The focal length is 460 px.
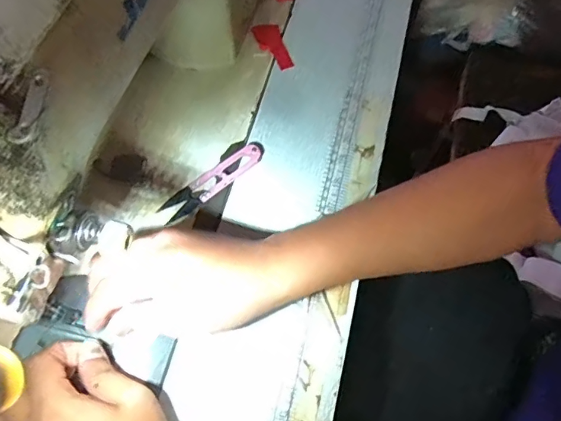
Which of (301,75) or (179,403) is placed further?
(301,75)

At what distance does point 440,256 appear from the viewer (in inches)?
13.79

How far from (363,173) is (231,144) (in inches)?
4.96

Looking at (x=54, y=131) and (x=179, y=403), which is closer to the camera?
(x=54, y=131)

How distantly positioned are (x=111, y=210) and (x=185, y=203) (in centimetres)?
6.2

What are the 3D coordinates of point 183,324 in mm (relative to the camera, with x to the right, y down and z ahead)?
(-71, 84, 343)

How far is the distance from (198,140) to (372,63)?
0.650 feet

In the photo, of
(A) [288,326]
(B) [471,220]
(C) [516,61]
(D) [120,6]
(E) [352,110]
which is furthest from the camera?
(C) [516,61]

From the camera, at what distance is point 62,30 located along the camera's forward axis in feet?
0.70

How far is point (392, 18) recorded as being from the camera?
507 millimetres

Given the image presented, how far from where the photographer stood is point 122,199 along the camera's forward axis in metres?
0.41

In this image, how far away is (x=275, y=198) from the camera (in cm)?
41.1

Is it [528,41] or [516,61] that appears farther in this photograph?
[528,41]

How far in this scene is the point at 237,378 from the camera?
1.133ft

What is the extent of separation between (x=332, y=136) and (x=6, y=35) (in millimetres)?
294

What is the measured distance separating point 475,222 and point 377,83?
0.20 meters

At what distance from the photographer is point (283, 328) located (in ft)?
1.18

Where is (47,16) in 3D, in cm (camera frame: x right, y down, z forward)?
(-10.4, -8.6, 20.8)

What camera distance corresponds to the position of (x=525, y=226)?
33.5 centimetres

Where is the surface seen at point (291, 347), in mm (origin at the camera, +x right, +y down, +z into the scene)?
(8, 105, 356)

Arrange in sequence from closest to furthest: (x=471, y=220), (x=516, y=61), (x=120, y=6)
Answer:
(x=120, y=6) < (x=471, y=220) < (x=516, y=61)

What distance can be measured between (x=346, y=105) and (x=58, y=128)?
299 millimetres

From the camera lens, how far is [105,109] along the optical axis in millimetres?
257
